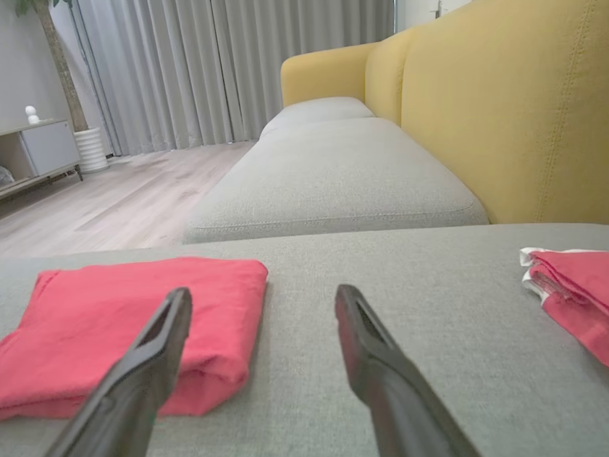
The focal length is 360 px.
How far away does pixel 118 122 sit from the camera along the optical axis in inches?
145.09

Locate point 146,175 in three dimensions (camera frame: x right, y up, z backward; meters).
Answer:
(-1.226, 0.417, -2.703)

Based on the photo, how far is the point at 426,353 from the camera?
24.2cm

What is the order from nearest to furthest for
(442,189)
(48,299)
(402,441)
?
(402,441) < (48,299) < (442,189)

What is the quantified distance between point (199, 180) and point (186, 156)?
0.985 meters

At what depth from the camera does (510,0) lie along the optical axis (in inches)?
26.50

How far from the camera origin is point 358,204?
2.071 ft

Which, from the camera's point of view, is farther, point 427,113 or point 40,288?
point 427,113

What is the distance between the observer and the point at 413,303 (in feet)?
0.964

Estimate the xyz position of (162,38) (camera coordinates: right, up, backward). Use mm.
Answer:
(-1341, 1791, -3405)

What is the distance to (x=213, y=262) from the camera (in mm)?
301

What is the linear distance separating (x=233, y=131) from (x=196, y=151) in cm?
46.2

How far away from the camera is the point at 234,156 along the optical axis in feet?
9.684

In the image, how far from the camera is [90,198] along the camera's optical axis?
225.7 centimetres

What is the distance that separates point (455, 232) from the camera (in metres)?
0.444

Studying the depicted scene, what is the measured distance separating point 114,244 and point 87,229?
14.12 inches

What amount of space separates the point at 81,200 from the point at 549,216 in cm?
249.4

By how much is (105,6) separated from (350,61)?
246.1cm

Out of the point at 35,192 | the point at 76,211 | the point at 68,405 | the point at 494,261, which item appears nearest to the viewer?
the point at 68,405

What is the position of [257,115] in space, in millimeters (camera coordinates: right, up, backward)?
(-474, 1109, -3631)

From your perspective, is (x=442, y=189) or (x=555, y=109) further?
(x=442, y=189)

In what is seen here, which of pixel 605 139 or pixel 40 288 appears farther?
pixel 605 139

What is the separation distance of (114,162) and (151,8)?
145.5cm
